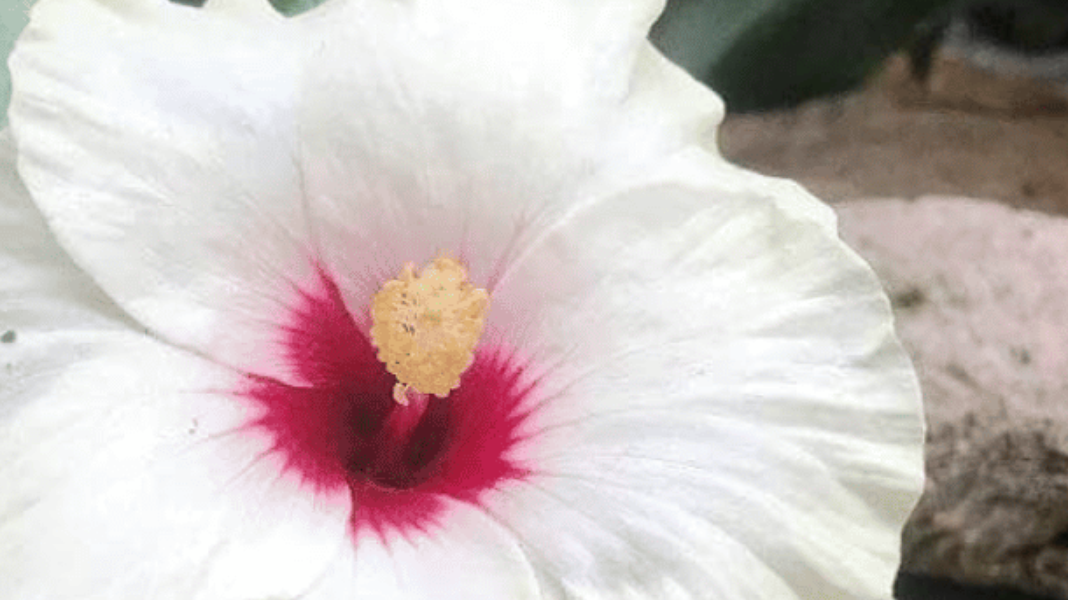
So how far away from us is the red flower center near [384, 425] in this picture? approx. 40.1 cm
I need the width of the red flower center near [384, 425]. approx. 3.6 cm
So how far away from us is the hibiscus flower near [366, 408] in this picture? approx. 40.5 cm
